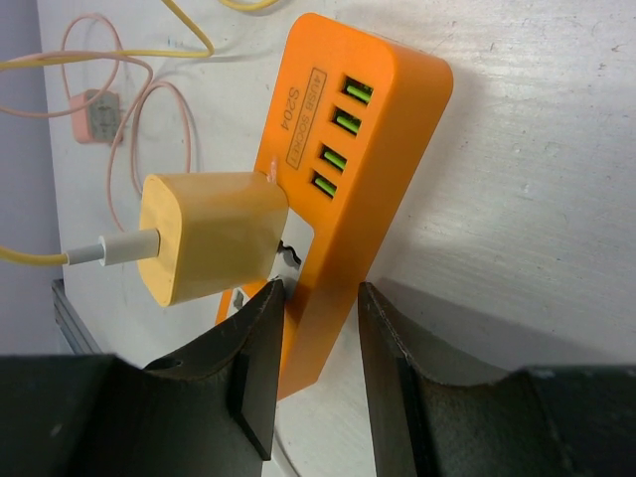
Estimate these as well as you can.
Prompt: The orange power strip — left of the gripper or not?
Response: nope

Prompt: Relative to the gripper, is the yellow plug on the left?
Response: yep

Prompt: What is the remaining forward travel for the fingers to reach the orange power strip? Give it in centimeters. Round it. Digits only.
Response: 2

